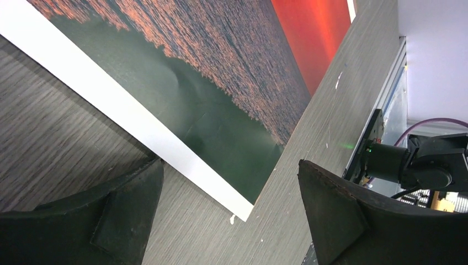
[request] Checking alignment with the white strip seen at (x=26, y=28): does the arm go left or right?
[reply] Left.
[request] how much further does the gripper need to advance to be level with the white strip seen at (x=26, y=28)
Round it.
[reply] 1 cm.
